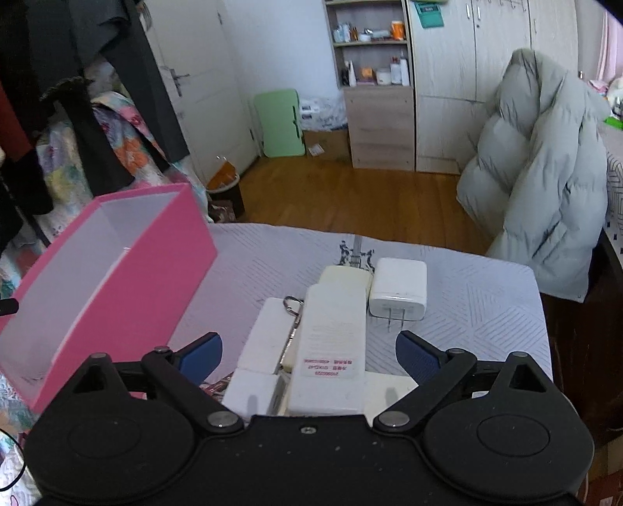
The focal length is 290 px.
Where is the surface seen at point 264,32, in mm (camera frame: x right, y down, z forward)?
(-313, -1769, 1602)

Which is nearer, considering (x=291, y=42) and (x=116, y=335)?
(x=116, y=335)

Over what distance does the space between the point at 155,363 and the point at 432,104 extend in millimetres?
1883

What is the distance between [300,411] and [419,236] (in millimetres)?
1347

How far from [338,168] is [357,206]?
52.6cm

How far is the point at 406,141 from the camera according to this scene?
1.698 metres

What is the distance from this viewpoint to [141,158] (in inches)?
36.61

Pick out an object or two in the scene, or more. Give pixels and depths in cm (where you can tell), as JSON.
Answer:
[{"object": "grey patterned tablecloth", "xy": [479, 296], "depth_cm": 26.1}, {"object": "white power adapter", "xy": [398, 289], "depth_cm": 25.1}, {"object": "key ring", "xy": [293, 308]}, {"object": "grey puffer jacket", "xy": [545, 174], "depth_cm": 43.9}, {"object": "flat white block", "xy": [268, 334], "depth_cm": 26.3}]

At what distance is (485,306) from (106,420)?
0.302m

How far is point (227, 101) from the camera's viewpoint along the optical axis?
186.4 centimetres

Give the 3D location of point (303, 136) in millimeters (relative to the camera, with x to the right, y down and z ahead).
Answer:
(-29, -1068, 2140)

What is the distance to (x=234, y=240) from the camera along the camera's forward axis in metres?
0.383

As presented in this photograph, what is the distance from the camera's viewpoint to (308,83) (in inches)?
73.23

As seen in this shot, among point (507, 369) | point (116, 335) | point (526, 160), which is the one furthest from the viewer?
point (526, 160)

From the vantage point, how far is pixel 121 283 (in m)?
0.209

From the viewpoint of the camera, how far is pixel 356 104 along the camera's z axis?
1.628 metres

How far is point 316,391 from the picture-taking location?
0.195 m

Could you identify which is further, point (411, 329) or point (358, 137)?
point (358, 137)
